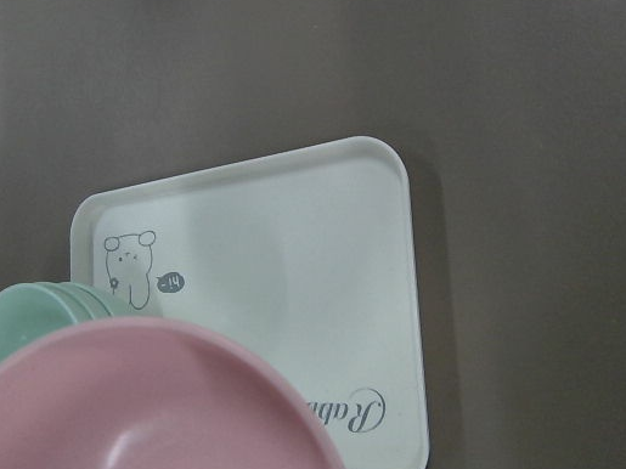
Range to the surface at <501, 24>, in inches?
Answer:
13.1 in.
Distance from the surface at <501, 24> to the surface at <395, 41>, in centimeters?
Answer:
6.5 cm.
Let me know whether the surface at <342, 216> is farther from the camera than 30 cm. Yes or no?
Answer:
Yes.
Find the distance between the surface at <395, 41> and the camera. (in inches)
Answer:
14.3 in.
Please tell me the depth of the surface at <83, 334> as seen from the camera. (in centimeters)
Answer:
17.7 cm.
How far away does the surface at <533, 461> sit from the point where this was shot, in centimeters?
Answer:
30.0 cm.
